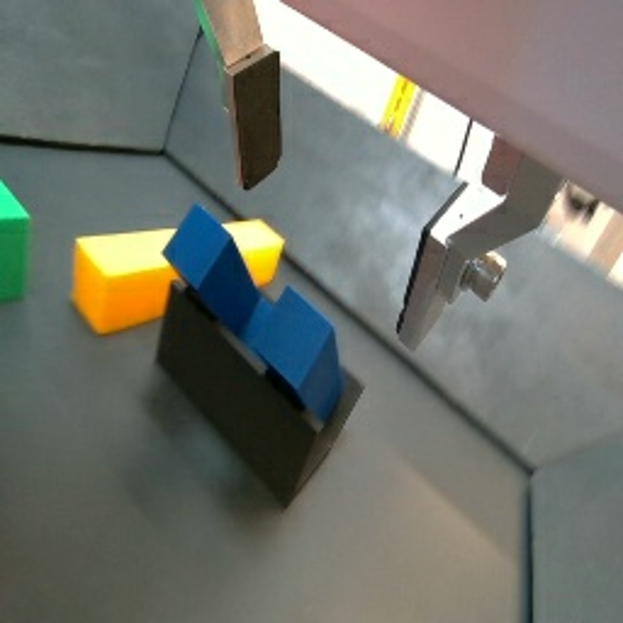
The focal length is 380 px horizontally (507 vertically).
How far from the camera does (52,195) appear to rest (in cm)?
35.1

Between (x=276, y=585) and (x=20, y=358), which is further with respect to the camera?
(x=20, y=358)

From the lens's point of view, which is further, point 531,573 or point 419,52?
point 531,573

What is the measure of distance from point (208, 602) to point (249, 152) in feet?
0.49

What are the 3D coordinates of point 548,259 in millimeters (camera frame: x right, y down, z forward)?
(284, -48, 438)

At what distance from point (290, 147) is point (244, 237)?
0.20 metres

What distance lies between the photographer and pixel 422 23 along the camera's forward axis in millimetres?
66

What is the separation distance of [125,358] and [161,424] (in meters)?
0.05

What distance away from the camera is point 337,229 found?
1.561ft

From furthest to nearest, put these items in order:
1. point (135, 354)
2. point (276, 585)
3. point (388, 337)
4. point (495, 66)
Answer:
1. point (388, 337)
2. point (135, 354)
3. point (276, 585)
4. point (495, 66)

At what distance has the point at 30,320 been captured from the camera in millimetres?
240

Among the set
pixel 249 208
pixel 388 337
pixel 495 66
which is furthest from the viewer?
pixel 249 208

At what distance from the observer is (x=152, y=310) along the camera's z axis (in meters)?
0.29

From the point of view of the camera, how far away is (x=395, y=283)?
0.45 meters

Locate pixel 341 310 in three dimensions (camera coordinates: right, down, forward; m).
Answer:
(0.044, -0.003, 0.446)

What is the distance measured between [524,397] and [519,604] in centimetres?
18.3

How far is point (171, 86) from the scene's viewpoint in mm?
562

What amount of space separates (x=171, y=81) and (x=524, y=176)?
589 millimetres

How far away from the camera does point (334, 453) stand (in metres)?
0.28

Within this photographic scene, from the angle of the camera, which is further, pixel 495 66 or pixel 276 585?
pixel 276 585

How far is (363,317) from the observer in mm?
436

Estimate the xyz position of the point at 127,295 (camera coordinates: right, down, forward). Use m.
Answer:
(-0.121, -0.010, 0.260)

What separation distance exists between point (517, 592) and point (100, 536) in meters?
0.26
